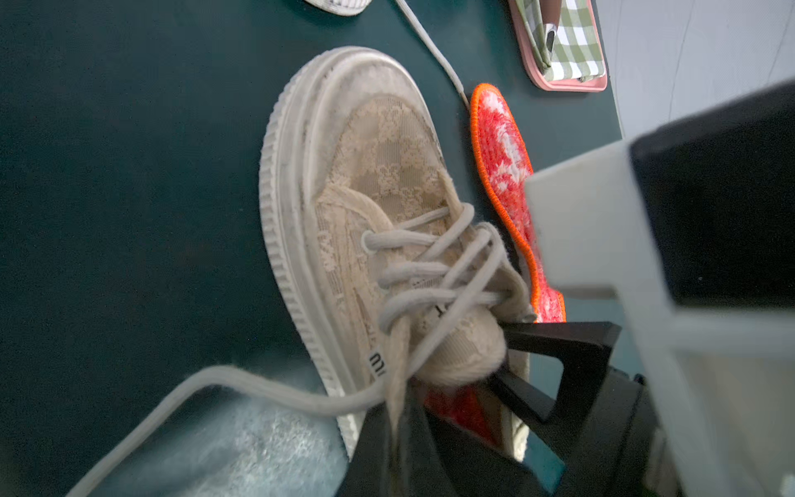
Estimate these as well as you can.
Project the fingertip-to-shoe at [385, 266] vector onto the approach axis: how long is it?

0.036 meters

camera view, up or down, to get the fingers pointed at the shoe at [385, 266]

up

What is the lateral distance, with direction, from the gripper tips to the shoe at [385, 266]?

left: 0.004 meters

